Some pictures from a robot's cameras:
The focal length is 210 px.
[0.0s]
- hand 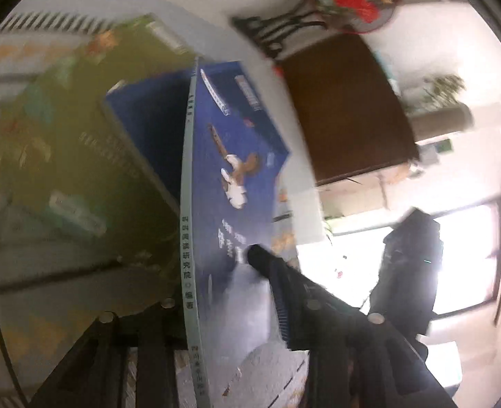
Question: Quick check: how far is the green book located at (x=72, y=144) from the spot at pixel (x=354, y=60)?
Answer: 547 mm

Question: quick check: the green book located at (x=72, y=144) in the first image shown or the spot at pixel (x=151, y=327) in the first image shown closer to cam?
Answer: the spot at pixel (x=151, y=327) in the first image shown

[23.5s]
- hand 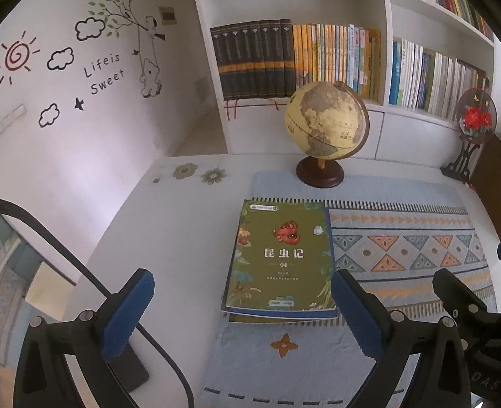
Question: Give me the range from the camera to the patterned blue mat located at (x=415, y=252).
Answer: 361 mm

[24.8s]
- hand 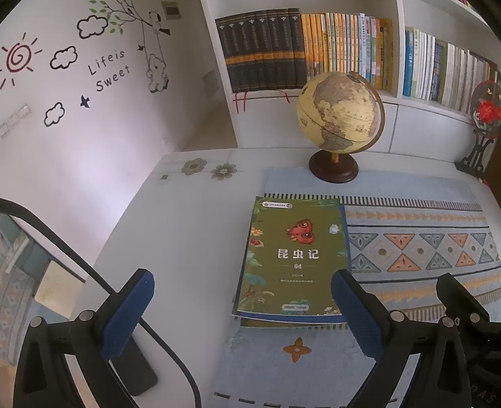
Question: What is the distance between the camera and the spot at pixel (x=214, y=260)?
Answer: 415 mm

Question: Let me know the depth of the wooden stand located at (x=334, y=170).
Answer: 512 mm

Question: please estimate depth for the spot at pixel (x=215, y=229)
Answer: 470 mm

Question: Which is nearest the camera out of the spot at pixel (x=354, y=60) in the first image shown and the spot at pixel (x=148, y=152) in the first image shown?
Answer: the spot at pixel (x=148, y=152) in the first image shown

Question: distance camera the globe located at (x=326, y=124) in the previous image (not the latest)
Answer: 388 mm

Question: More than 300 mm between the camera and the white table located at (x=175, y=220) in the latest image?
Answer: yes

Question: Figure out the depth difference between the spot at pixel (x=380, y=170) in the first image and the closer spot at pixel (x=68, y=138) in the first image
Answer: 314 mm

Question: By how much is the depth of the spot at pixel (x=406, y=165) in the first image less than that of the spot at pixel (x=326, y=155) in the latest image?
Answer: 189 mm

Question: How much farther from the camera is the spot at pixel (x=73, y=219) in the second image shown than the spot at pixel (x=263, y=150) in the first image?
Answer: 782 mm

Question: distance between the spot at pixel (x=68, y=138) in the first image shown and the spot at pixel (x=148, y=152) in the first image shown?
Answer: 57 mm

